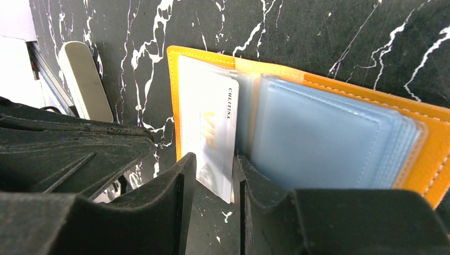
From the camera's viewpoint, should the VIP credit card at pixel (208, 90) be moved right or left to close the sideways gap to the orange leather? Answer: right
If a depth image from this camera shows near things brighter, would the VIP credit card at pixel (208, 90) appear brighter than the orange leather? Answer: no
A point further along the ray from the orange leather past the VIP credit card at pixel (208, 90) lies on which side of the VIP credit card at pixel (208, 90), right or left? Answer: left
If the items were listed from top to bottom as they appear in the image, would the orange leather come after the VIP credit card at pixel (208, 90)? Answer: yes
